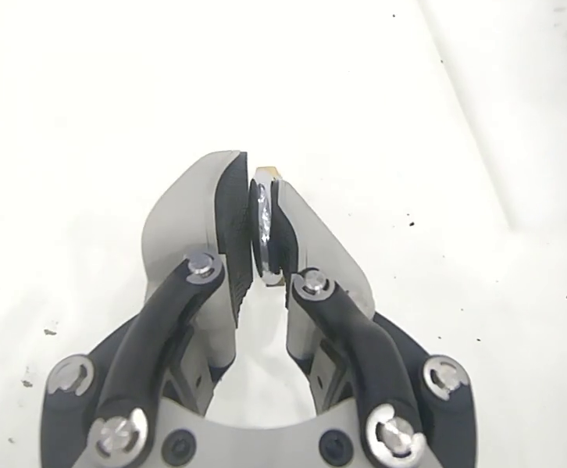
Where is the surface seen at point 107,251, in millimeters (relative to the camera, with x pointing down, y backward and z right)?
(8, -163, -78)

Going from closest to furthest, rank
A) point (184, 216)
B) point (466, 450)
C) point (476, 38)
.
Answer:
point (466, 450) → point (184, 216) → point (476, 38)

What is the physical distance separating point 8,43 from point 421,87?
197mm

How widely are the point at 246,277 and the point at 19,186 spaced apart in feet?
0.39

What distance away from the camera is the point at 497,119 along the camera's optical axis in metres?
0.19

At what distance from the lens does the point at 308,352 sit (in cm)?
9.1

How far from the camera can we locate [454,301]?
18.9cm

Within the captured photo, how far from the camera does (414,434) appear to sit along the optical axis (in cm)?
6.6

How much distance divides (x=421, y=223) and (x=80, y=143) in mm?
164

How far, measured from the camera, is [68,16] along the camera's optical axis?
154 mm

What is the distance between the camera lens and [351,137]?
17.6 cm

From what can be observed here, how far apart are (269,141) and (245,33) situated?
2.07 inches

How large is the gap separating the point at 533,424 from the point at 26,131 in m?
0.29

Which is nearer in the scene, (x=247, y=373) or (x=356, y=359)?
(x=356, y=359)

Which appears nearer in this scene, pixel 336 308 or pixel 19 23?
pixel 336 308

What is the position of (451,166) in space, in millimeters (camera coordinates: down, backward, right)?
(-33, -184, 83)

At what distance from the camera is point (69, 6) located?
15.3 cm

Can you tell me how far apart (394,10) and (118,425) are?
0.20 meters

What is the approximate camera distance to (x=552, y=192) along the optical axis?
19.3 centimetres

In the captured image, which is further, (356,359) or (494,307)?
(494,307)

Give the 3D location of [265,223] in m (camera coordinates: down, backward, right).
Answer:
(-0.003, -0.111, -0.005)

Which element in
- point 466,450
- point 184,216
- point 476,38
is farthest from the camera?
point 476,38

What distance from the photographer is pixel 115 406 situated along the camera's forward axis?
2.60 inches
